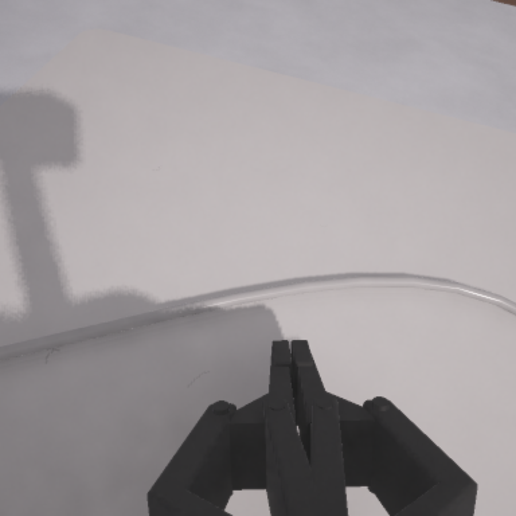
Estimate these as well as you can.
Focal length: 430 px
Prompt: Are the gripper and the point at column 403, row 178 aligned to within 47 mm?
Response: No

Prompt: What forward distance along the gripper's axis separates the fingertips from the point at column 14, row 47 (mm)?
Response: Approx. 181 mm

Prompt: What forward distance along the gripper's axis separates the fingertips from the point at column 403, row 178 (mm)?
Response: Approx. 127 mm

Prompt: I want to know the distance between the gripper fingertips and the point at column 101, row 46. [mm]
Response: Approx. 271 mm

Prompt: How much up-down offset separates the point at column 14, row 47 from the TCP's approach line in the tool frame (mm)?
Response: 140 mm up

